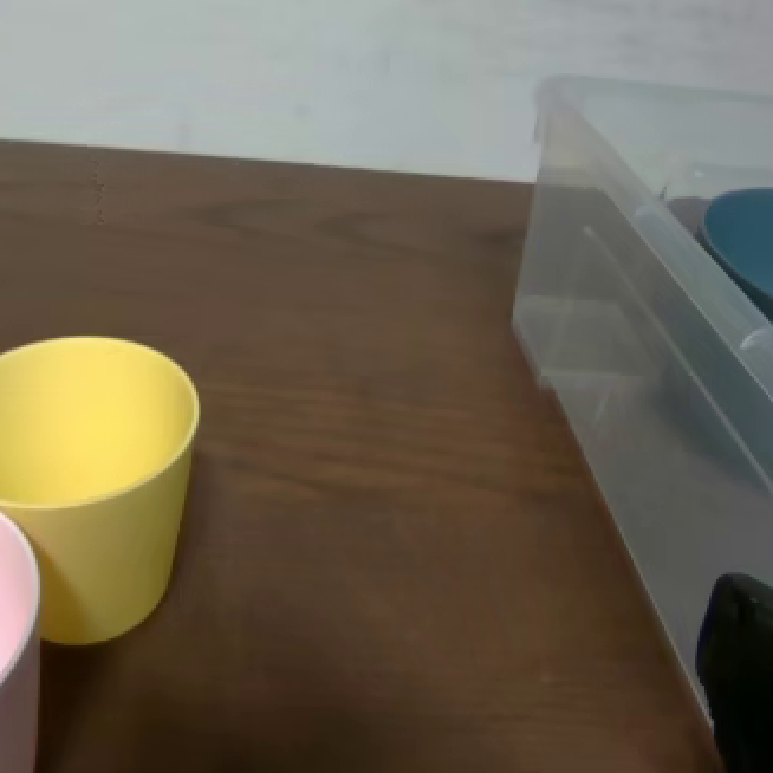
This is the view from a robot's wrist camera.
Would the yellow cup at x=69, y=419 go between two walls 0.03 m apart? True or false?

false

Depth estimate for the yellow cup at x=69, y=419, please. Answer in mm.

274

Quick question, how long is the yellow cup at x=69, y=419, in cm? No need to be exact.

10

